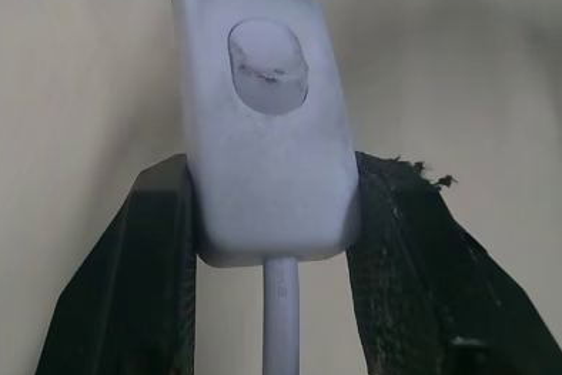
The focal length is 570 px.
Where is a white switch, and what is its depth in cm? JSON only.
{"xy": [263, 101], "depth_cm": 8.7}
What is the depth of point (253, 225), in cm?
7.9
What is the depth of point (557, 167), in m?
0.257
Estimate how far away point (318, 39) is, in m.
0.095
